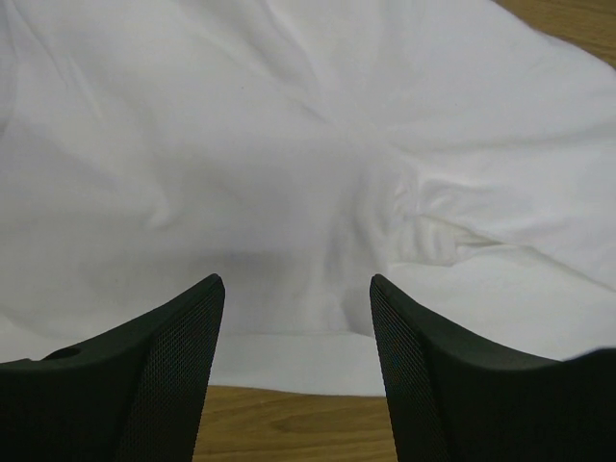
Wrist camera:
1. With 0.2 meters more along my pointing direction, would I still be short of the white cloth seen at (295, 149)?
no
